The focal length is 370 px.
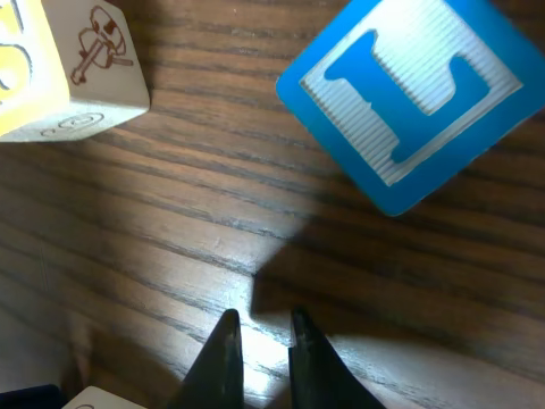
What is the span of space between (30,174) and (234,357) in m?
0.096

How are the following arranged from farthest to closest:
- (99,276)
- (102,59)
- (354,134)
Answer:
1. (99,276)
2. (102,59)
3. (354,134)

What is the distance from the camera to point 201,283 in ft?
0.353

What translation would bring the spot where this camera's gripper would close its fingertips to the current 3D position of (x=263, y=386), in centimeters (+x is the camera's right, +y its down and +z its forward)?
(0.2, 1.9, 1.3)

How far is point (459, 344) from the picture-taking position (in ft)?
0.298

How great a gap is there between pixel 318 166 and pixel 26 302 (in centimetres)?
11.6

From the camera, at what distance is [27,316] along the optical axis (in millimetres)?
130

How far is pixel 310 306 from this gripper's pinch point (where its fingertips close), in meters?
0.017

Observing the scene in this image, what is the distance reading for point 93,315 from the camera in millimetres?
121

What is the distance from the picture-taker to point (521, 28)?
0.252 ft

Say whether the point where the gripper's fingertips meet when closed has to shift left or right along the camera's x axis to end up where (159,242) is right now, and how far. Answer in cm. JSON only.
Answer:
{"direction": "left", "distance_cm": 2.9}

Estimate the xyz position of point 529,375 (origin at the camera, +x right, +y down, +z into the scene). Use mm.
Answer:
(59, 40, 88)

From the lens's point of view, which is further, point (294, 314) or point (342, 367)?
point (294, 314)

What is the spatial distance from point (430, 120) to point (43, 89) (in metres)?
0.075

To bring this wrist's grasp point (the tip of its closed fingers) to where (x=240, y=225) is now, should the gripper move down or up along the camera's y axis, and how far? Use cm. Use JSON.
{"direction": "up", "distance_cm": 2.9}

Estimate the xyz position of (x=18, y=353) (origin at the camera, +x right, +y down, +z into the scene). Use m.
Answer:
(-0.097, 0.057, 0.135)

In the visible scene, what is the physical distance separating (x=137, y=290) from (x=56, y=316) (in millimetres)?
38

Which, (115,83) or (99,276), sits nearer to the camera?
(115,83)

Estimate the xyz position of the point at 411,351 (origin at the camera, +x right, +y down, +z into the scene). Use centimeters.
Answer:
(3.5, 3.7, 9.4)

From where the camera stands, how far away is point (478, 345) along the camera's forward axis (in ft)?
0.294

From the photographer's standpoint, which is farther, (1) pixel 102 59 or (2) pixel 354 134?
(1) pixel 102 59

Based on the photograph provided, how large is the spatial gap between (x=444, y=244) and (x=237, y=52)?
0.226ft

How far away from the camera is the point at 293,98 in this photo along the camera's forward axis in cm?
6.1

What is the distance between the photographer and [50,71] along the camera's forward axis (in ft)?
0.240

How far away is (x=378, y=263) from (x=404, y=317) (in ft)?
0.050

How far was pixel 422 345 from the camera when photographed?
0.093 meters

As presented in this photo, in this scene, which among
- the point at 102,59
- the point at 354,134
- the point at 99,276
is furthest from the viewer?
the point at 99,276
